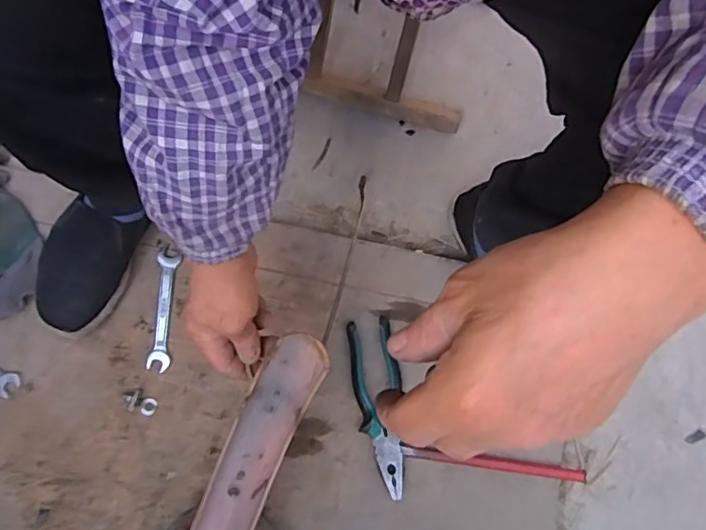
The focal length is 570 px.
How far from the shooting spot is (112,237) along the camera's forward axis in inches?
25.29

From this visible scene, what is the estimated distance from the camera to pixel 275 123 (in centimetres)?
36.8

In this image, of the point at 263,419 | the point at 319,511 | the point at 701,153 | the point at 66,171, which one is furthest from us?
the point at 319,511

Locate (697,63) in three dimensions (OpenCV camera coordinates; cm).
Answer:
(12.0, -7.0, 19.6)

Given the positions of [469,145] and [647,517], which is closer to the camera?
[647,517]

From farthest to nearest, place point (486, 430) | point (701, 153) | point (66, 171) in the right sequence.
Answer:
point (66, 171) → point (486, 430) → point (701, 153)

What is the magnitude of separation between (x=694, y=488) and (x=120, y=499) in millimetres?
661

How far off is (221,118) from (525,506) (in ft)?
1.786

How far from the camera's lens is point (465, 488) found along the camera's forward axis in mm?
652

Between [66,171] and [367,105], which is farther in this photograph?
[367,105]

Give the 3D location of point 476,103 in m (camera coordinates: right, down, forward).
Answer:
(0.174, -0.227, 0.798)

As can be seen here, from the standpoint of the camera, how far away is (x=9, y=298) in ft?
2.223

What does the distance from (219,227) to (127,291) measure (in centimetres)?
31.6

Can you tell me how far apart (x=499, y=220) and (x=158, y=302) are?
0.411 m

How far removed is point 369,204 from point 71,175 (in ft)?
1.270

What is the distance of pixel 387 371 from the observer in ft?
2.232

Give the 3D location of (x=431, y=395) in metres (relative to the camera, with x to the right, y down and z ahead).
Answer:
(0.033, 0.055, 0.243)

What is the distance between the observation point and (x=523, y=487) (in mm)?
652

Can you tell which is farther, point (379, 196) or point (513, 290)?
point (379, 196)

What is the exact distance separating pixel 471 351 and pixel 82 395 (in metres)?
0.582

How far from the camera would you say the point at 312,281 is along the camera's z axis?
2.314 ft

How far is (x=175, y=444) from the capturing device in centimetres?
66.1

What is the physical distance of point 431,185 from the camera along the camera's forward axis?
0.770m
